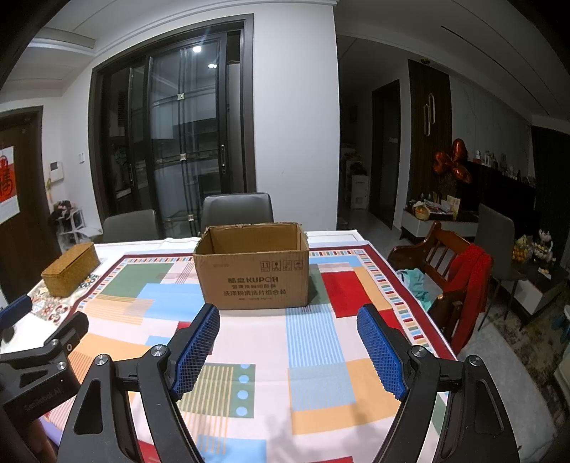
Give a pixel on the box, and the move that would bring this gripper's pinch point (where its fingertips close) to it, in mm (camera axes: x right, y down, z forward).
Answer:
(254, 271), offset (-68, 14, 294)

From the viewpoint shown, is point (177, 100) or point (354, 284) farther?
point (177, 100)

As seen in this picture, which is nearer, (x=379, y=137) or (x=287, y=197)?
(x=287, y=197)

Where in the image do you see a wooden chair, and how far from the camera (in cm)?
(445,271), 69.2 cm

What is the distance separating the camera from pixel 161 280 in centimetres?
57.3

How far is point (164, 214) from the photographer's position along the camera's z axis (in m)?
1.68

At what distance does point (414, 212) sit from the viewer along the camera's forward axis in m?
2.14

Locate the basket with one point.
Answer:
(70,265)

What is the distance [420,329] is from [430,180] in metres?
2.51

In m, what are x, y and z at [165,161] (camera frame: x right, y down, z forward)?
(-0.981, -0.667, 1.473)

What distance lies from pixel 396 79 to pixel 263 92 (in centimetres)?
204.5

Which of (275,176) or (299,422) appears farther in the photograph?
(275,176)

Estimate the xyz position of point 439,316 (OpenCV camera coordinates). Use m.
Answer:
(0.483, 0.229, 0.554)

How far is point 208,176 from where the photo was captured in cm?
156.1

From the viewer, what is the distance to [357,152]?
142.81 inches

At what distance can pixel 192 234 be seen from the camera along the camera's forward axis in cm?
176.1

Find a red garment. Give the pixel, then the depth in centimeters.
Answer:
(470, 285), 51.1 centimeters

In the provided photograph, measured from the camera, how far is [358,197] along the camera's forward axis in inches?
139.61

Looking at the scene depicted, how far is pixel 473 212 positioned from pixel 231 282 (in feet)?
10.47

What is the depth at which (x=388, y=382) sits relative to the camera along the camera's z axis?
7.0cm

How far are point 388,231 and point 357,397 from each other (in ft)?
9.18
